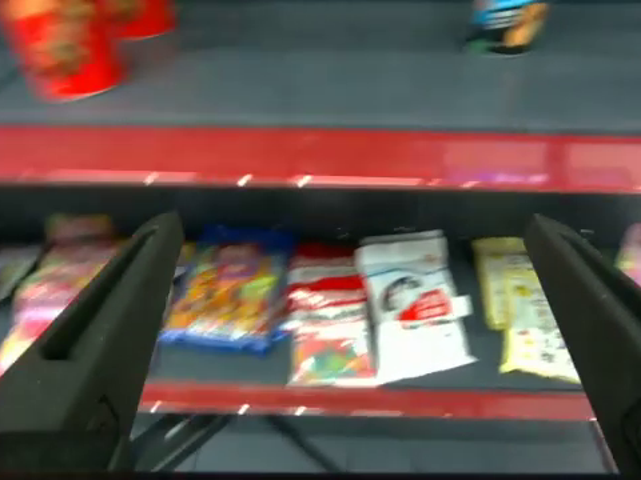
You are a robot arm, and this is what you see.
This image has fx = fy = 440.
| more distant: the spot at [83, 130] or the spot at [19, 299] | The spot at [19, 299]. |
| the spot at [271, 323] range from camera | 65.2cm. |
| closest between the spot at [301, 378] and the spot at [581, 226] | The spot at [301, 378]. |
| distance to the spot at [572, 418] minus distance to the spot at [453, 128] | 29.8cm. |
